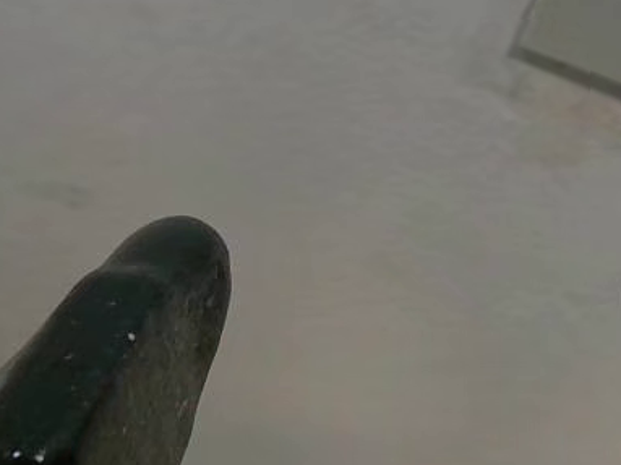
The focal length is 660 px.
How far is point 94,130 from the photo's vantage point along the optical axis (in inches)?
13.85

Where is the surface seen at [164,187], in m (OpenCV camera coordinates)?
(-0.078, -0.025, 0.366)

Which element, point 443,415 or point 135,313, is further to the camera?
point 443,415

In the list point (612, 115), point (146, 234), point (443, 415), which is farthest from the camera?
point (443, 415)

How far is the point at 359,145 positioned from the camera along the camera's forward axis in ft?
1.123

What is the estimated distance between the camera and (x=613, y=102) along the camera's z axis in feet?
1.038

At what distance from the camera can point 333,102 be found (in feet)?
1.087

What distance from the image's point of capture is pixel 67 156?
361 mm

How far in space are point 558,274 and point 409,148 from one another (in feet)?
0.402

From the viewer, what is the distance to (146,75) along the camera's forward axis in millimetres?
333

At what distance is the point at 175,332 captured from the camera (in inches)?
3.17

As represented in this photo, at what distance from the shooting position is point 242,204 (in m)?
0.368

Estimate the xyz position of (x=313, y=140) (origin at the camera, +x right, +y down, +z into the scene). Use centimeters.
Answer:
(0.2, -4.8, 34.3)

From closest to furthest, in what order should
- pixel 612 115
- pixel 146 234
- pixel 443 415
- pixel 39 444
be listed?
1. pixel 39 444
2. pixel 146 234
3. pixel 612 115
4. pixel 443 415

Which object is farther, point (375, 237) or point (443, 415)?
point (443, 415)

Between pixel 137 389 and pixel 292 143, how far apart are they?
11.14 inches

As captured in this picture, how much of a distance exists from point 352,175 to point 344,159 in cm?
1.0

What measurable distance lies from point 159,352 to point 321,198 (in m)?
0.290

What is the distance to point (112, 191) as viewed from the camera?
0.371 metres

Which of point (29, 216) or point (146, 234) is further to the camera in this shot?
point (29, 216)

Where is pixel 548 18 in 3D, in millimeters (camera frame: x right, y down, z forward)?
(112, -102, 297)

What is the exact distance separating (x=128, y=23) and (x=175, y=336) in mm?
273
